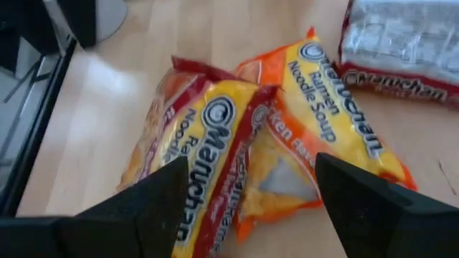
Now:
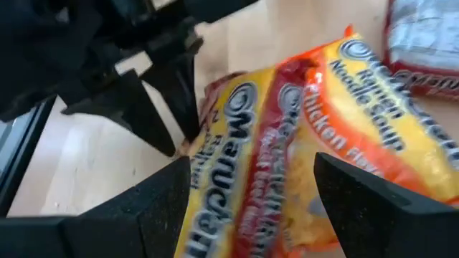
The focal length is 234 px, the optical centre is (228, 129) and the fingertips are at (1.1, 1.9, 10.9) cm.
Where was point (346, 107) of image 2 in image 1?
[296, 104]
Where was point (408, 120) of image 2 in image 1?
[343, 117]
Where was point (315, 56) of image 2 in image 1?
[277, 56]
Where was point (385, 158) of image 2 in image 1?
[320, 148]
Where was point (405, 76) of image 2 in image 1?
[354, 74]
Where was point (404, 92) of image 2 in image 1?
[343, 92]
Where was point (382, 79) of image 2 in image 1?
[328, 80]
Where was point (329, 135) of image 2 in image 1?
[279, 129]
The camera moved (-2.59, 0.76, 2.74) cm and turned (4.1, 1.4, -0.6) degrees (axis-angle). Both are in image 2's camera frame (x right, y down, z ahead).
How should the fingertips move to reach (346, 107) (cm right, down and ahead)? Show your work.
Match in image 1: (296, 104)
Lens distortion: small
Corrected for the turn = (296, 104) rotated by (-4.1, -1.4, 0.6) degrees = (290, 122)
Shift in x = 290 - 346 = -56 px
Pixels from centre = 290 - 228 = 62 px
Depth = (focal length * move right - pixels from centre * move ahead) / shift = (234 * (-2.59) - 62 * 2.74) / (-56) = (-606.06 - 169.88) / (-56) = -775.94 / (-56) = 13.9 cm
Right of the camera = (x - centre x) * depth / focal length = (346 - 228) * 13.9 / 234 = 7.0 cm
Down from the camera = (y - centre y) * depth / focal length = (107 - 129) * 13.9 / 234 = -1.3 cm
From the fingertips = (right, down, depth) - fingertips = (7.0, -1.3, 13.9) - (1.1, 1.9, 10.9) = (5.9, -3.2, 3.0) cm
Between the fingers? no
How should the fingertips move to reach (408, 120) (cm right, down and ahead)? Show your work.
Match in image 1: (343, 117)
Lens distortion: small
Corrected for the turn = (343, 117) rotated by (-4.1, -1.4, 0.6) degrees = (336, 135)
Shift in x = 336 - 408 = -72 px
Pixels from centre = 336 - 228 = 108 px
Depth = (focal length * move right - pixels from centre * move ahead) / shift = (234 * (-2.59) - 108 * 2.74) / (-72) = (-606.06 - 295.92) / (-72) = -901.98 / (-72) = 12.5 cm
Right of the camera = (x - centre x) * depth / focal length = (408 - 228) * 12.5 / 234 = 9.6 cm
Down from the camera = (y - centre y) * depth / focal length = (120 - 129) * 12.5 / 234 = -0.5 cm
From the fingertips = (right, down, depth) - fingertips = (9.6, -0.5, 12.5) - (1.1, 1.9, 10.9) = (8.5, -2.4, 1.6) cm
Between the fingers? no
